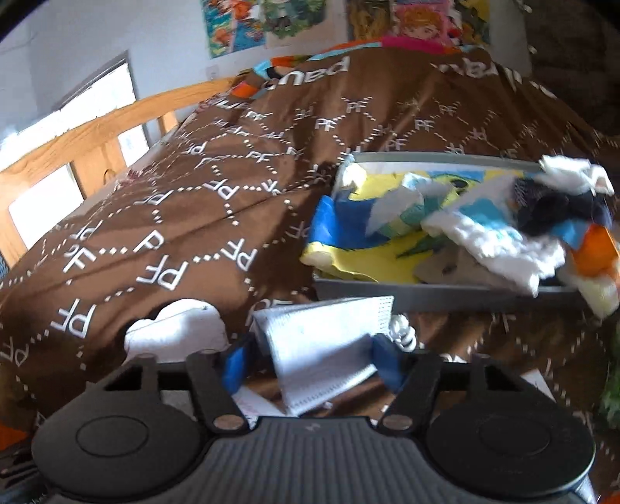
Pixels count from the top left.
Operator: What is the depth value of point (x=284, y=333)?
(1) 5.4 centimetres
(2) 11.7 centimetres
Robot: 2
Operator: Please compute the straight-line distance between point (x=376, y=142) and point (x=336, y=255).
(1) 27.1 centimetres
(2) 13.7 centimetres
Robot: 1
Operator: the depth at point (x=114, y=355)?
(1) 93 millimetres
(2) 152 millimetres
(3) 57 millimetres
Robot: 2
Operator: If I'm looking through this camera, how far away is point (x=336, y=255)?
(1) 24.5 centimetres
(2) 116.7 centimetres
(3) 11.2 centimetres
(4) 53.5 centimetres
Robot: 1
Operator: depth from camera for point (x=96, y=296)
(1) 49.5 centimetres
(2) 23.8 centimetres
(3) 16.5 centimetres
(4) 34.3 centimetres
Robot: 3
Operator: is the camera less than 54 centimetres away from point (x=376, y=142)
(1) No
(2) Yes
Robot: 2
